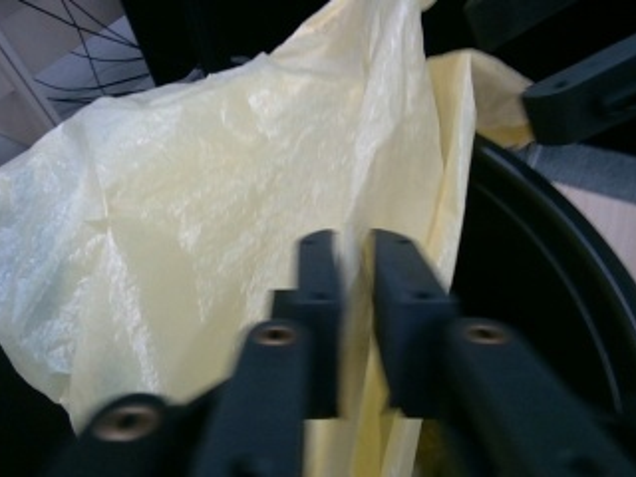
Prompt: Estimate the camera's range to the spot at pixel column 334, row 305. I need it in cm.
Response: 8.6 cm

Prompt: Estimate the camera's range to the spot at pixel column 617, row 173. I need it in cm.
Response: 120.3 cm

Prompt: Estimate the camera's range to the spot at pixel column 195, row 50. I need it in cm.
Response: 137.3 cm

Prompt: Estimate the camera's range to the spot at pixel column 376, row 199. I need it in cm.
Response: 13.5 cm

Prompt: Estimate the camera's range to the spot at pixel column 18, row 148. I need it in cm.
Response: 167.3 cm

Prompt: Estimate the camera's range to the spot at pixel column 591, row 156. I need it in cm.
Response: 125.1 cm

